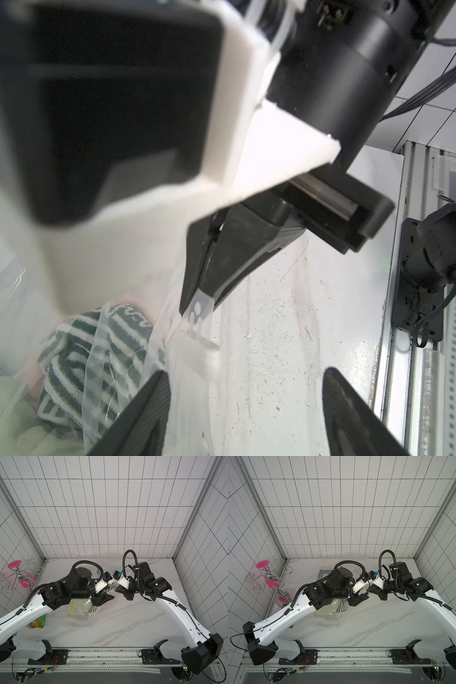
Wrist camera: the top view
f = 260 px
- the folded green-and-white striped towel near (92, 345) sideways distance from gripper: Left: 20.4cm.
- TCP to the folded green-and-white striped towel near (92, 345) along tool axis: 20.6cm.
